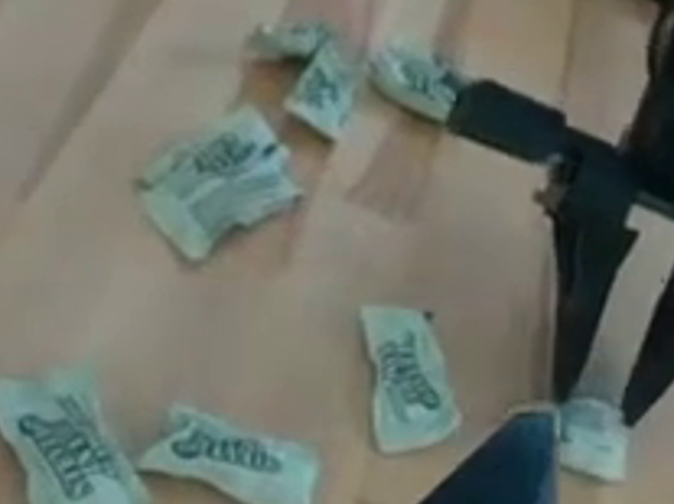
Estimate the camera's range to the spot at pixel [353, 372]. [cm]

approximately 37.1 centimetres

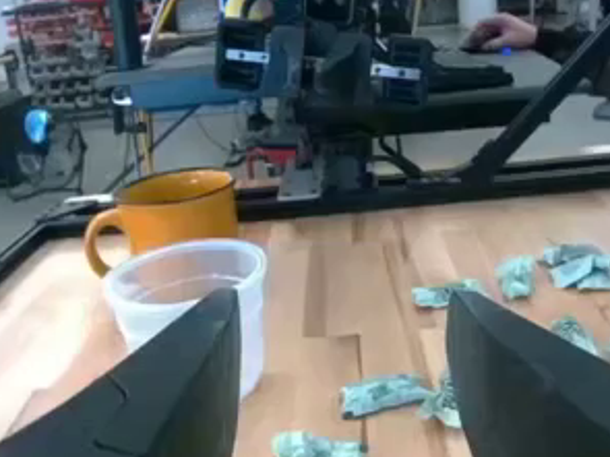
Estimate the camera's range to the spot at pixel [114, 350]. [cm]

approximately 41.1 centimetres

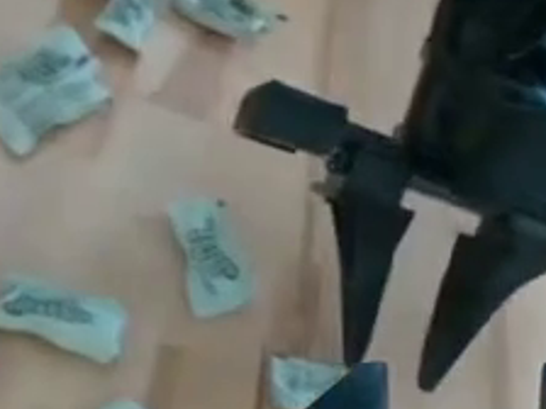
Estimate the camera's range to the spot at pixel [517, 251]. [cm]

approximately 30.6 centimetres

